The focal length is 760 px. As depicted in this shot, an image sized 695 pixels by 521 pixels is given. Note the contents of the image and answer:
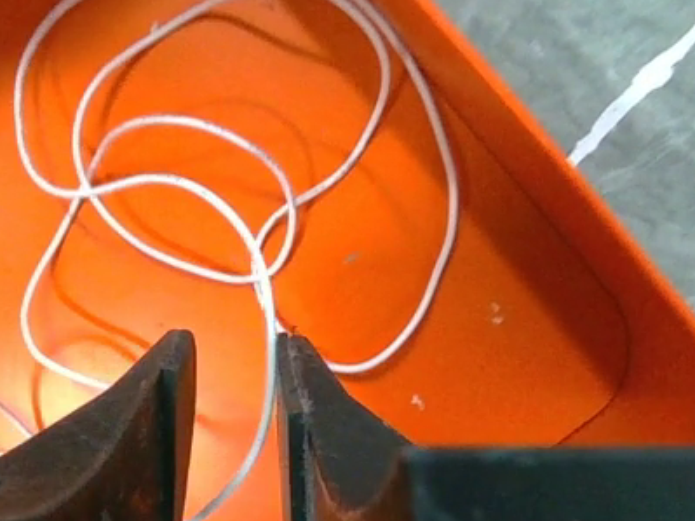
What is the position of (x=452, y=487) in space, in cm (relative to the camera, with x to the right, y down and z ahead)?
(0.5, 1.0, 3.5)

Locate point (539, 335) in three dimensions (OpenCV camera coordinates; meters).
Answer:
(0.046, 0.018, 0.190)

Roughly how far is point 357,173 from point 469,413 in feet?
0.216

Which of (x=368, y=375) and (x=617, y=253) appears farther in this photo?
(x=368, y=375)

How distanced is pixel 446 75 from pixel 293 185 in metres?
0.050

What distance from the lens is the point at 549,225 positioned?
19.0cm

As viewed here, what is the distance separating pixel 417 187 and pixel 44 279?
0.102 metres

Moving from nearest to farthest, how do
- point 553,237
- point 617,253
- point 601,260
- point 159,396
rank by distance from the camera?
point 159,396, point 617,253, point 601,260, point 553,237

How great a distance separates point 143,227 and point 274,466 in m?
0.071

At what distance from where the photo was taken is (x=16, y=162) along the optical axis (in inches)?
7.72

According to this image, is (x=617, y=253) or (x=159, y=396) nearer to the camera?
(x=159, y=396)

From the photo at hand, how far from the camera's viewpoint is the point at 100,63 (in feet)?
0.636

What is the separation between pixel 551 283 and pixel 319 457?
0.391 feet

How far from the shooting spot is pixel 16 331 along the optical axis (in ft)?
0.650

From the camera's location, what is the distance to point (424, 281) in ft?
0.628

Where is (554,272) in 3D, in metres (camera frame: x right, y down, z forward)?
(0.049, 0.003, 0.190)

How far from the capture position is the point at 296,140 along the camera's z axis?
192mm

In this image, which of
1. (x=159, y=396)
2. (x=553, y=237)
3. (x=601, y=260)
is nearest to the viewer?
(x=159, y=396)

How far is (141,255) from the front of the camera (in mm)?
196

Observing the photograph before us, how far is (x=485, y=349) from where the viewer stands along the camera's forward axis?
0.191 m

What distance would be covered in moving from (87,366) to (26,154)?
0.060 meters

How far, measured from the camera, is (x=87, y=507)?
0.217 feet
